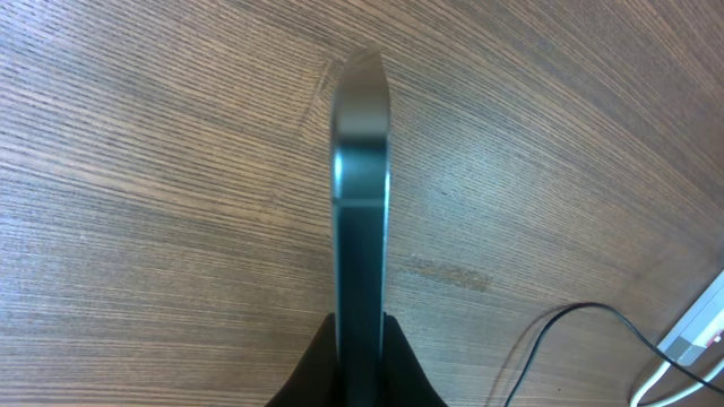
From the camera, the spot at pixel x=471, y=139 is more distant than the spot at pixel x=171, y=113 by 6.3 cm.
By my estimate, the phone at x=361, y=215 is 5.9 cm from the camera.
In the comparison between the spot at pixel x=361, y=185 and the spot at pixel x=678, y=297, the closer to the camera is the spot at pixel x=361, y=185.
The range from the camera to the spot at pixel x=446, y=20 is 19.1 cm.
The spot at pixel x=622, y=128 appears at a camera distance of 27.0 cm.
The spot at pixel x=310, y=304 is at a depth of 23.9 cm.
